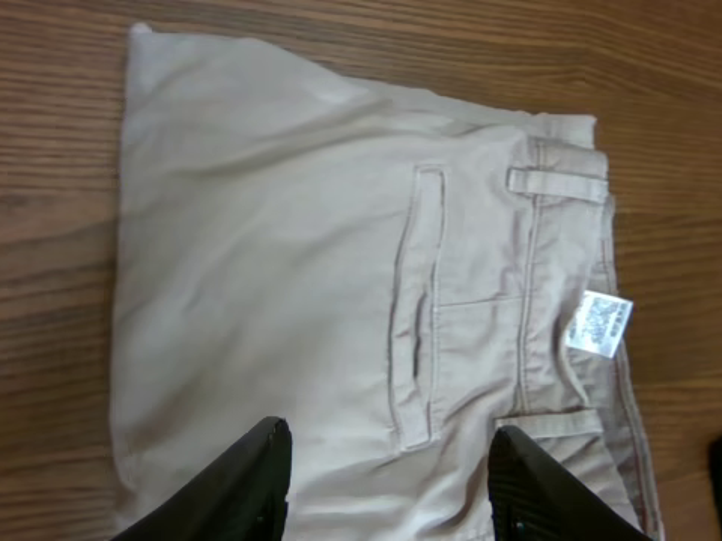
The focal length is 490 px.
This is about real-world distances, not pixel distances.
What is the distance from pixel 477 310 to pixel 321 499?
136 mm

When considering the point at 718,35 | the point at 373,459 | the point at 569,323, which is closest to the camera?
the point at 373,459

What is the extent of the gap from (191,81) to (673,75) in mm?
307

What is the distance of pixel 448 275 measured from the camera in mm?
278

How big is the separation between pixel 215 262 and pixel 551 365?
210 millimetres

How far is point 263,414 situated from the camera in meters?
0.25

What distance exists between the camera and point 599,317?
12.00 inches

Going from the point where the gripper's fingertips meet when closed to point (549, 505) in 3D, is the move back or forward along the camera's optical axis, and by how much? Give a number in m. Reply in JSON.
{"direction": "back", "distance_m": 0.033}

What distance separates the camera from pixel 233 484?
0.07 meters

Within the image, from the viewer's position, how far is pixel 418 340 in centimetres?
27.6

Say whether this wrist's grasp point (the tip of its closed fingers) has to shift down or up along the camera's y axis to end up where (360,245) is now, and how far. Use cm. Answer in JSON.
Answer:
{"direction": "up", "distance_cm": 4.7}

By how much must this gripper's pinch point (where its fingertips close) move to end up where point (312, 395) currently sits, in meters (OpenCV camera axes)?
(-0.031, 0.031, 0.162)

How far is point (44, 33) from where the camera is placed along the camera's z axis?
220 millimetres

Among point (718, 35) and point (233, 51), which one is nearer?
point (233, 51)

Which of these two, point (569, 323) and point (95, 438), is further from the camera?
point (569, 323)

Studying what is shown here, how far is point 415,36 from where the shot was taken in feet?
0.87

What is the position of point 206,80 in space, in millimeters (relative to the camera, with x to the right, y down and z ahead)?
(-73, -91, 238)

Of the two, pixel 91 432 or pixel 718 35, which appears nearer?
pixel 91 432

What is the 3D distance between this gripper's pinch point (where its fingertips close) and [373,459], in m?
0.19

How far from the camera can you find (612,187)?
312mm

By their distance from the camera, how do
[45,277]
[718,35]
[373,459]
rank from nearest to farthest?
[45,277]
[373,459]
[718,35]

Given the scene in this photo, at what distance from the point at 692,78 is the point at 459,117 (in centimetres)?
18.8

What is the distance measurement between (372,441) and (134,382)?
0.12m

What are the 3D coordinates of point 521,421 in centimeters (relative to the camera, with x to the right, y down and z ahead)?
(9.9, 9.4, 29.6)

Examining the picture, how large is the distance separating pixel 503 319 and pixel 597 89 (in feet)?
0.53

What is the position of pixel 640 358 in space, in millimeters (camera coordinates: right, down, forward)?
(199, 63, 333)

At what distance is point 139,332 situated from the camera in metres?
0.23
